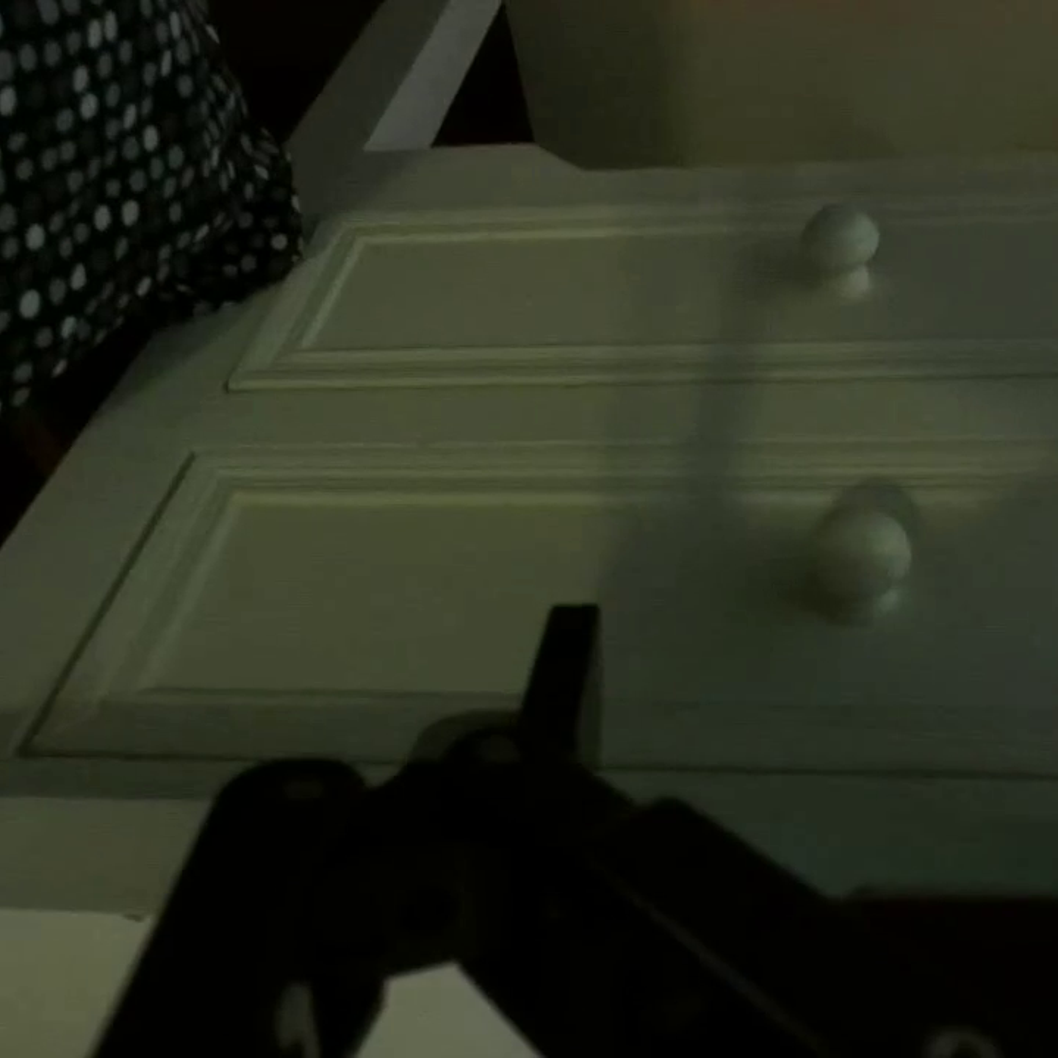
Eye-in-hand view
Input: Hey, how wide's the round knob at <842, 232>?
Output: 1.9 cm.
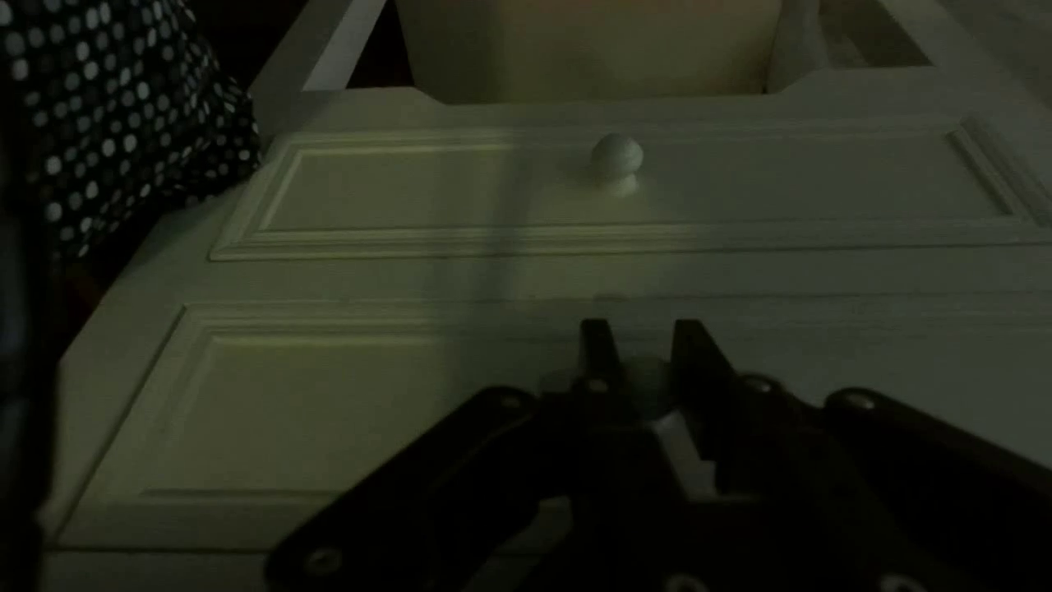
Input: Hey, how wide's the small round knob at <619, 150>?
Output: 1.9 cm.
